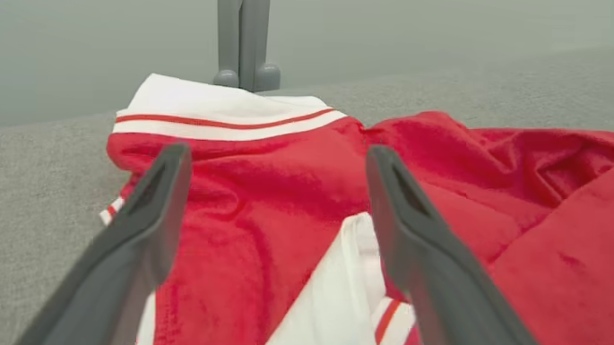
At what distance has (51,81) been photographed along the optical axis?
0.534 metres

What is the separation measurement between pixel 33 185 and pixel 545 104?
402 millimetres

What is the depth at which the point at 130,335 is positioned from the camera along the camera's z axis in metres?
0.071

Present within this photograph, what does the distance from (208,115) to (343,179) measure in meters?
0.089

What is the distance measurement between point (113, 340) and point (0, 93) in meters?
0.593

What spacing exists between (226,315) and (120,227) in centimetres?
13.0

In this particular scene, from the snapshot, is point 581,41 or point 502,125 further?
point 581,41

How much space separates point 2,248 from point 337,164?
0.585ft

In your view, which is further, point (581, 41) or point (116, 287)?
point (581, 41)

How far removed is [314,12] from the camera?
0.640 meters

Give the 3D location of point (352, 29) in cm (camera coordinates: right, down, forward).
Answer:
(7.3, -23.1, 69.0)

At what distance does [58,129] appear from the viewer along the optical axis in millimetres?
307

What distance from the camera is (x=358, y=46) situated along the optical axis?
71.7 centimetres

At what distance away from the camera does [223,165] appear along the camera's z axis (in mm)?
241

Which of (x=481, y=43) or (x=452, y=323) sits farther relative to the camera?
(x=481, y=43)

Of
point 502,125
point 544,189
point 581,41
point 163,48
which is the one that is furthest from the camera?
point 581,41

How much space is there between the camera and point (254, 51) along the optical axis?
2.100 ft

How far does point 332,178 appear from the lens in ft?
0.741

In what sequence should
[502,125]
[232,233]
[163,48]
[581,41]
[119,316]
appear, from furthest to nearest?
[581,41], [163,48], [502,125], [232,233], [119,316]

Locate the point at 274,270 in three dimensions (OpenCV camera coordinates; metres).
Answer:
(-0.015, 0.045, 0.207)

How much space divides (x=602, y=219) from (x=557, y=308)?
0.159 feet

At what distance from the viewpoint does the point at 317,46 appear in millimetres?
682

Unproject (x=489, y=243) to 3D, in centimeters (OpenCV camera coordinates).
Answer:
(8.2, 3.1, 20.7)
